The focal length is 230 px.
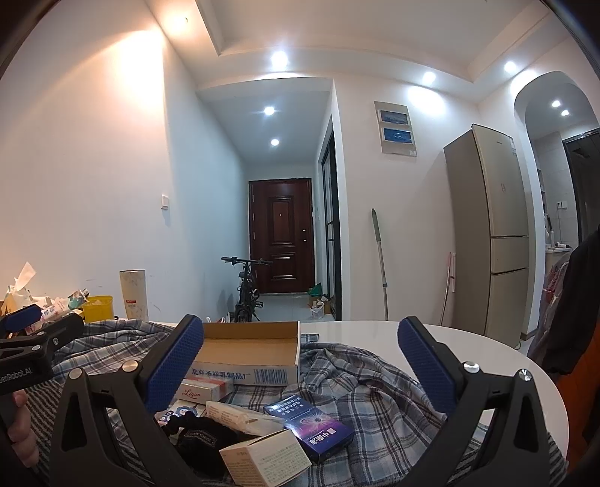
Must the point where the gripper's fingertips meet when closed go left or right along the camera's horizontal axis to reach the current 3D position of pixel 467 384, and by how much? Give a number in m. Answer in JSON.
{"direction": "right", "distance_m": 0.054}

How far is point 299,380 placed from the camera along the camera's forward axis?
313 millimetres

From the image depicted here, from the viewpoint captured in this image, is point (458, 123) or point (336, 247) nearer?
point (458, 123)

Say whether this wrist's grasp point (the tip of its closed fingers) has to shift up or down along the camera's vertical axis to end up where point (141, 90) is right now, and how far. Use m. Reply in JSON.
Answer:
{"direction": "up", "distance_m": 0.963}

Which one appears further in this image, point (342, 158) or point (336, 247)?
point (336, 247)

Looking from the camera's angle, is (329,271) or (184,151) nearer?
(184,151)

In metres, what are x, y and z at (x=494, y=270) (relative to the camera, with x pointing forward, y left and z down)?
(1.138, -1.323, 0.137)

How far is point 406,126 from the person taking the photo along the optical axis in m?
1.59

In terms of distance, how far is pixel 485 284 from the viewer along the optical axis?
48.28 inches

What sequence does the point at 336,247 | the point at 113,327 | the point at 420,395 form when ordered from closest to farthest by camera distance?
the point at 420,395 → the point at 113,327 → the point at 336,247

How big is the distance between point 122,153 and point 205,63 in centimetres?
114.4

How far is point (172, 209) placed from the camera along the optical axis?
147.2cm

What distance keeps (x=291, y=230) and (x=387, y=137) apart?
9.573ft

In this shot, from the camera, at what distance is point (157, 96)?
1.04 m

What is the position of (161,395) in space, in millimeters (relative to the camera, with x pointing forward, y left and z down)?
(60, 50, 53)

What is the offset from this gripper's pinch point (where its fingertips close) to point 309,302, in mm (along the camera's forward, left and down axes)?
(3484, -163, 798)

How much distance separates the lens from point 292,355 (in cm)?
40.1

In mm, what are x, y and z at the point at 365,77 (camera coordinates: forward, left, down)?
(1592, -598, -1561)

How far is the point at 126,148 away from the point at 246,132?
2.16m

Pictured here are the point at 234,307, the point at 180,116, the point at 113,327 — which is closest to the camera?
the point at 113,327

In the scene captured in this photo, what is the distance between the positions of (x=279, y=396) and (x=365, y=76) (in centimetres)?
230.3

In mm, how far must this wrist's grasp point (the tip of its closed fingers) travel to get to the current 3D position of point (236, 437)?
167

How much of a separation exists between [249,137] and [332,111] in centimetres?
153.4

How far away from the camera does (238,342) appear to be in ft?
1.53

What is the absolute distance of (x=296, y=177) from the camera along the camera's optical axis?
4295mm

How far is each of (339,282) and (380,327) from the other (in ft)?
7.07

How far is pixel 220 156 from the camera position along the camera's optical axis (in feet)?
8.31
